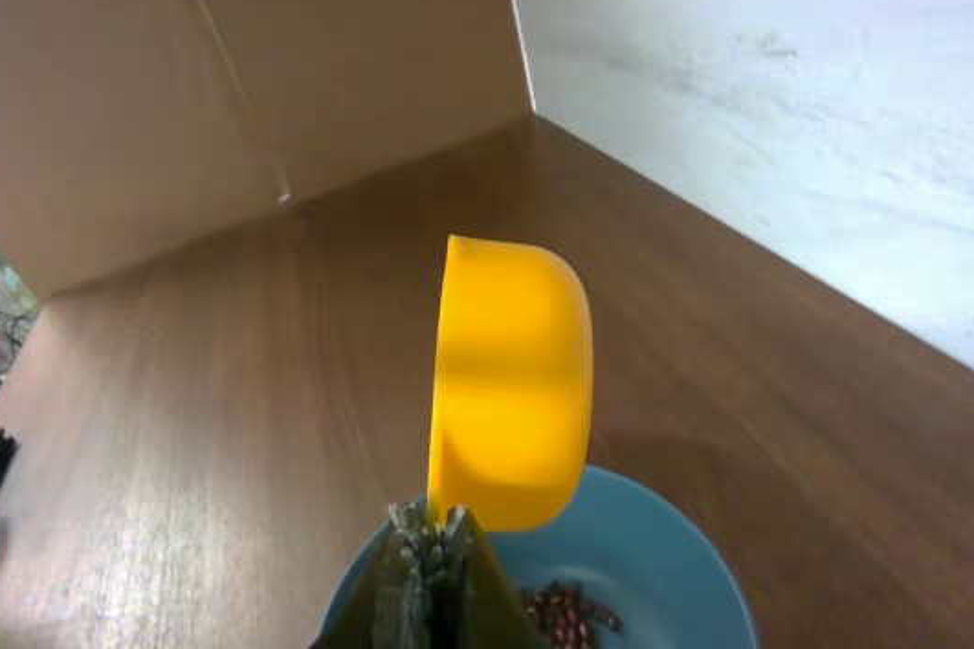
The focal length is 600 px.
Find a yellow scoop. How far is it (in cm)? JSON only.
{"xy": [514, 358], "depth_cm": 10.9}
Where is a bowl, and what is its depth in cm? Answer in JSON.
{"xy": [620, 547], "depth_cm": 27.4}
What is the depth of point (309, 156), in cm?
89.6
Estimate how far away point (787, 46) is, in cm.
43.5
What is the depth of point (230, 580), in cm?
40.5
